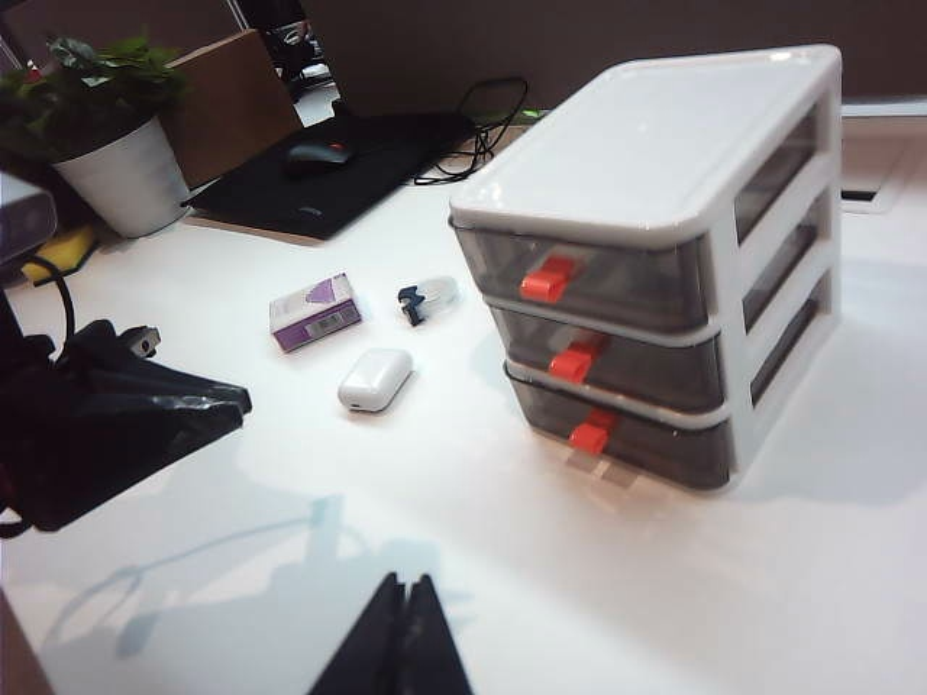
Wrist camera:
> Going by the picture, should the drawer near (x=674, y=377) be shifted left or right to make it more off-centre?
(1) left (2) right
2
> Gust hitting the drawer near (x=674, y=377) on its outward-facing side: would it move left or right in the photo?
(1) right (2) left
2
